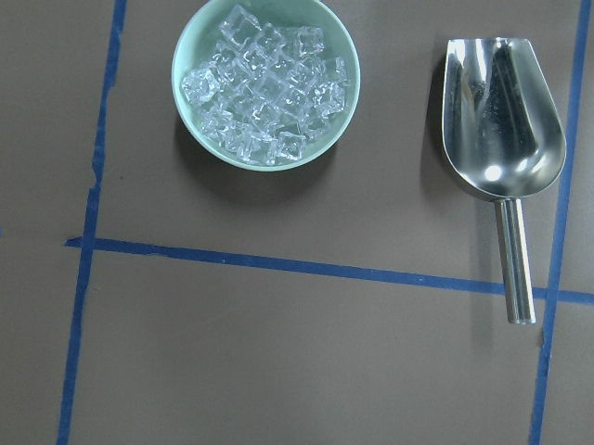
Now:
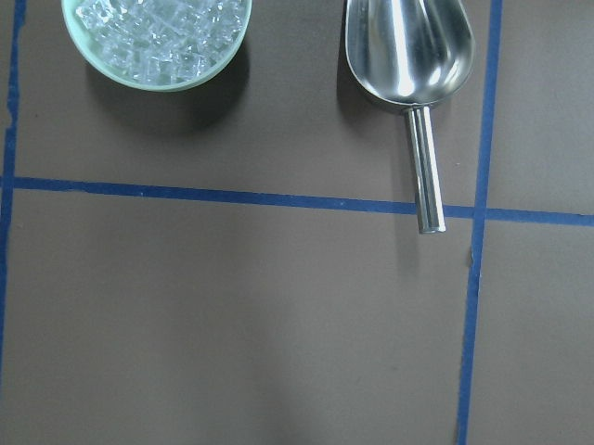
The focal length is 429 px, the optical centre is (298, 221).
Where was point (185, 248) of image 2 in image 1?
[263, 318]
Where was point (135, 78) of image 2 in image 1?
[233, 151]
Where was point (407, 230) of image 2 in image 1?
[483, 309]
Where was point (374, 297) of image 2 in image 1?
[447, 373]
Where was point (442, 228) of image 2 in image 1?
[533, 320]
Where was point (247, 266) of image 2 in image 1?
[324, 338]
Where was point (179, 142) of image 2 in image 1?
[264, 211]
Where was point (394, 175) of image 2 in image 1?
[473, 254]
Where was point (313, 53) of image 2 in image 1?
[399, 131]
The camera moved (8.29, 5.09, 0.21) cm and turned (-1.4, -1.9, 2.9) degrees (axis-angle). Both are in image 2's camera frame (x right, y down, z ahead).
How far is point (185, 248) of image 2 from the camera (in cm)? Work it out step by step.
Same point in image 1: (263, 318)
Lens distortion: small
With the camera's turn undone = (263, 318) rotated by (1.4, 1.9, -2.9) degrees = (282, 308)
Disparity in x = 282 - 185 = 97 px
Pixels from centre = 282 - 298 = -16 px
Depth = (focal length × move right - pixels from centre × move ahead) / disparity = (429 × 8.29 - (-16) × 0.21) / 97 = (3556.41 - (-3.36)) / 97 = 3559.77 / 97 = 36.7 cm
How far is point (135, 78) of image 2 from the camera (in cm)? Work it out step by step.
Same point in image 1: (233, 151)
Lens distortion: small
With the camera's turn undone = (233, 151) rotated by (1.4, 1.9, -2.9) degrees = (244, 144)
Disparity in x = 244 - 135 = 109 px
Pixels from centre = 244 - 298 = -54 px
Depth = (focal length × move right - pixels from centre × move ahead) / disparity = (429 × 8.29 - (-54) × 0.21) / 109 = (3556.41 - (-11.34)) / 109 = 3567.75 / 109 = 32.7 cm
